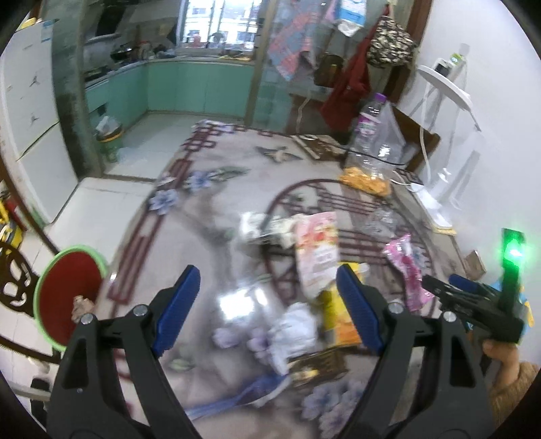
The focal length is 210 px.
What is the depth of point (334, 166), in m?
0.593
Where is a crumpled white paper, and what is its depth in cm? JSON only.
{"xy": [294, 331], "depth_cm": 21.5}
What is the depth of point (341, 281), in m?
0.107
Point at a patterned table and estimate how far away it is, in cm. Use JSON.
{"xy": [216, 188], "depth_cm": 42.4}
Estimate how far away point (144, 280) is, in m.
0.259
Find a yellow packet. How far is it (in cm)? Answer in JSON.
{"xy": [338, 317], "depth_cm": 24.4}
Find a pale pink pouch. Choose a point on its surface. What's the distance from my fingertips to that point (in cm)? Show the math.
Where the fingertips would meet: at (269, 266), depth ≈ 13.1 cm
Pale pink pouch: at (316, 250), depth ≈ 30.4 cm
Forward = object depth − fingertip depth = 30.4 − 13.1 = 17.3 cm
Right of the fingertips ≈ 7.0 cm
Down from the fingertips ≈ 2.3 cm
Straight-line distance = √(forward² + right² + down²) = √(17.3² + 7.0² + 2.3²) = 18.8 cm
